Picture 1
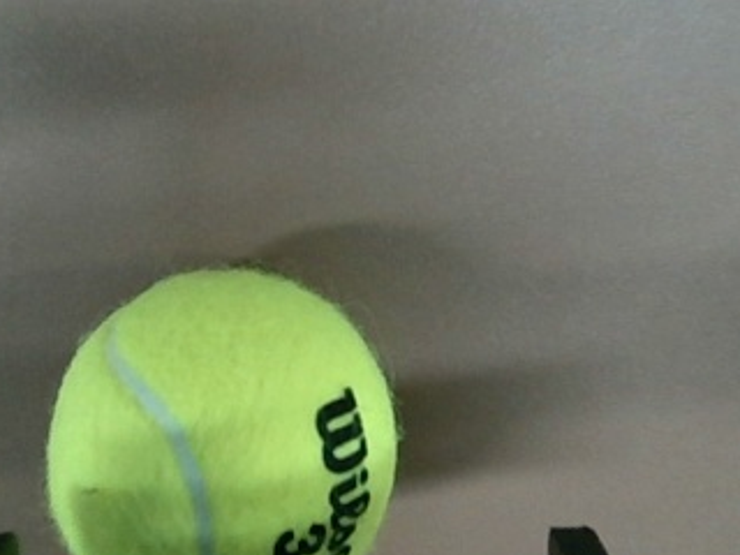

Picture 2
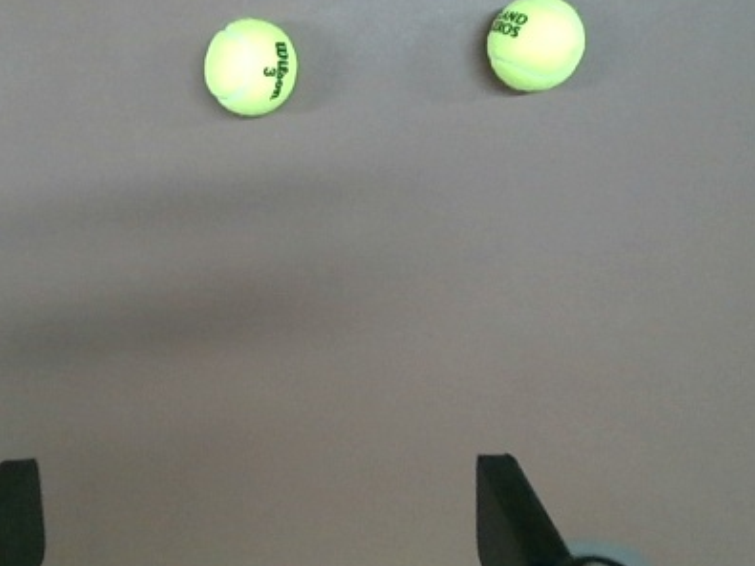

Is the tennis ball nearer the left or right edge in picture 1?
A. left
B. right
A

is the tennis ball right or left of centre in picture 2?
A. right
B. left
A

